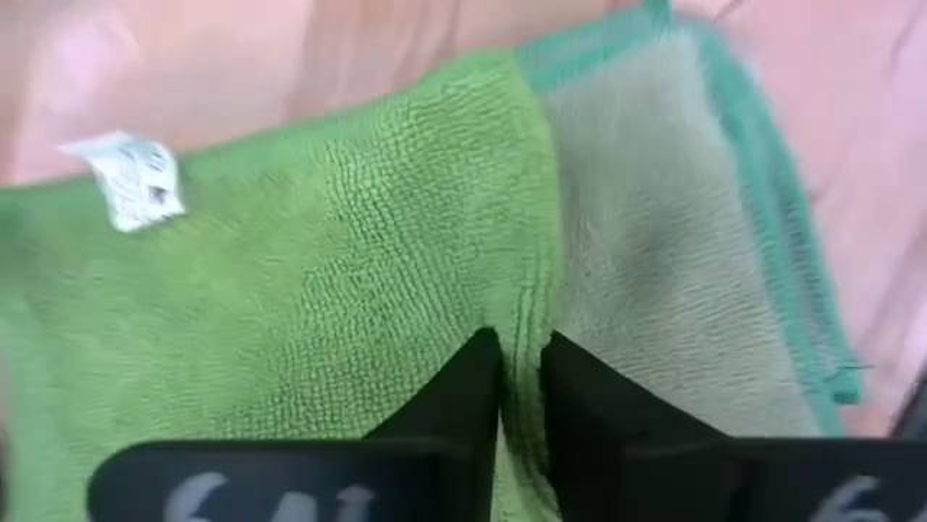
Question: Find the light-green microfiber towel and give the pixel.
Answer: 320,276

